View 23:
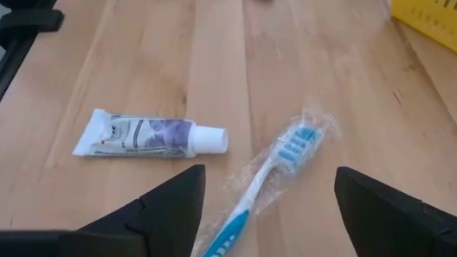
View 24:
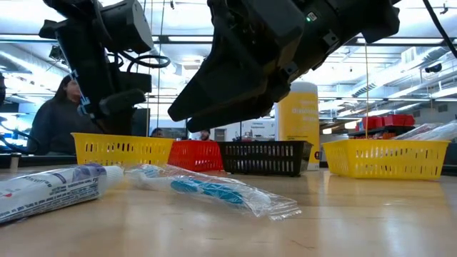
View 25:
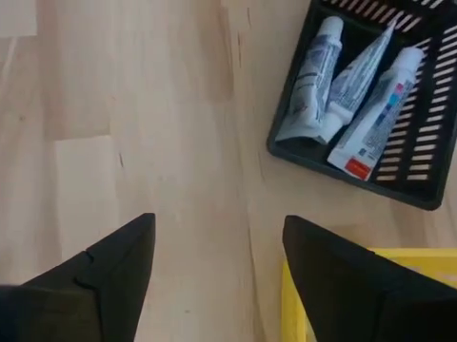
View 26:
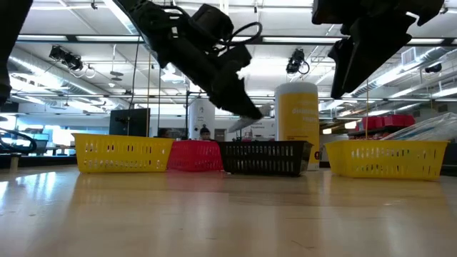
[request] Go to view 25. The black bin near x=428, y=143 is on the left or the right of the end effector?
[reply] right
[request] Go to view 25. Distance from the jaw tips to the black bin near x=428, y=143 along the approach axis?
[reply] approx. 9.9 cm
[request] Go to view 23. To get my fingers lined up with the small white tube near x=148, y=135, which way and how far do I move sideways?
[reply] 7.2 cm left
